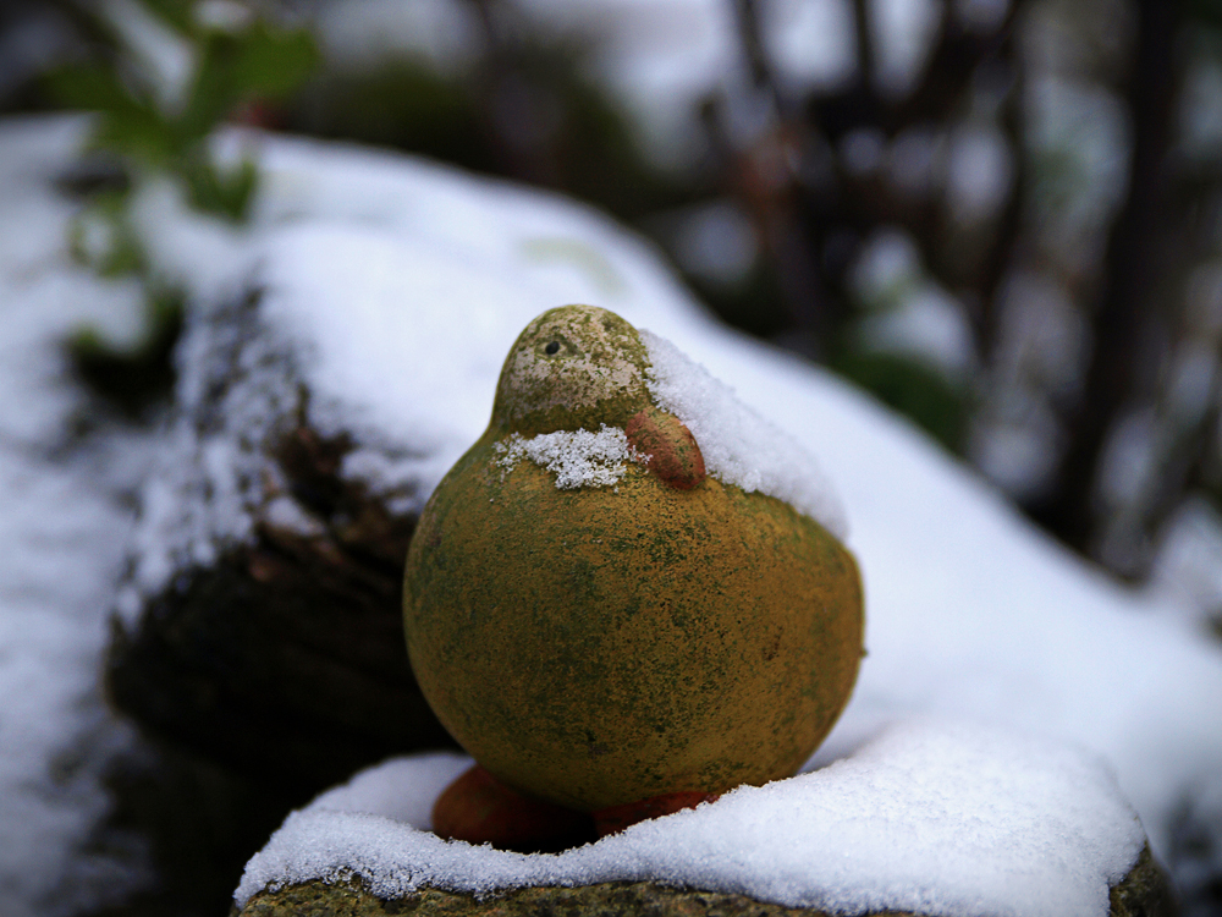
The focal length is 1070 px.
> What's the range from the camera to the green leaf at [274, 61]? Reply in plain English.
The z-distance from the camera to the green leaf at [274, 61] is 432 millimetres.
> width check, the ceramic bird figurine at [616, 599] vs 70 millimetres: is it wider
Yes.
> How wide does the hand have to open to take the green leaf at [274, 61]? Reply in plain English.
The green leaf at [274, 61] measures 31 millimetres across.
